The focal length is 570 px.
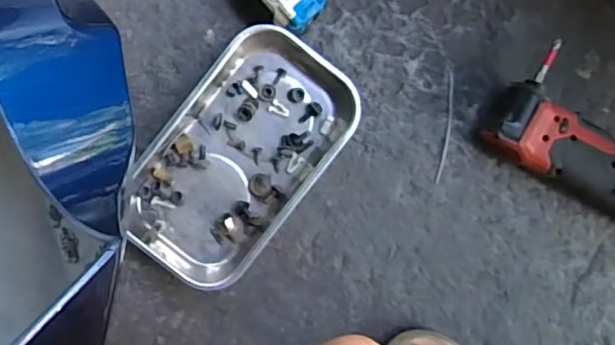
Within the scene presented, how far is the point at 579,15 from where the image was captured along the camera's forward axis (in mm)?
572

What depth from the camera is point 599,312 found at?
0.59 m

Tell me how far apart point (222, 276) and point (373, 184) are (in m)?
0.17

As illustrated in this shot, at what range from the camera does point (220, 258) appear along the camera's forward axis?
536mm

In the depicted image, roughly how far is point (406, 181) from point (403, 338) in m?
0.15

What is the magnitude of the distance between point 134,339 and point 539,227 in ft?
1.34

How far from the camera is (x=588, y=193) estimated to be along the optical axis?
0.56 meters

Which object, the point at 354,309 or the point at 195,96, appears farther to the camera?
the point at 354,309

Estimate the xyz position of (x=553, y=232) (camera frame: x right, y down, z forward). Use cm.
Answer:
(23.5, 5.8, 58.9)

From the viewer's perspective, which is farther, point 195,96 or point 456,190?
point 456,190

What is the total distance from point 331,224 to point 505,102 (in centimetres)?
19.9

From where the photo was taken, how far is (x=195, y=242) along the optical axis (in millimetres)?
534

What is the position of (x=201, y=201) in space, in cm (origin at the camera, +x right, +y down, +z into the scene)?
(-10.0, 2.7, 53.5)

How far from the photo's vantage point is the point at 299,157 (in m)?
0.54

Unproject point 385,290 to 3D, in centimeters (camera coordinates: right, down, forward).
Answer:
(7.4, 11.6, 57.9)

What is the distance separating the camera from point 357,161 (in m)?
0.57

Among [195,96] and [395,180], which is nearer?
[195,96]

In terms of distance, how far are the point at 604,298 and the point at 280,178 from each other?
0.34 m

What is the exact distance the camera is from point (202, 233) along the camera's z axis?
0.54 metres

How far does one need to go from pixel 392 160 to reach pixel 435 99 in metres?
0.07

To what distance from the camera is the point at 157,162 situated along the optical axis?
1.718 ft
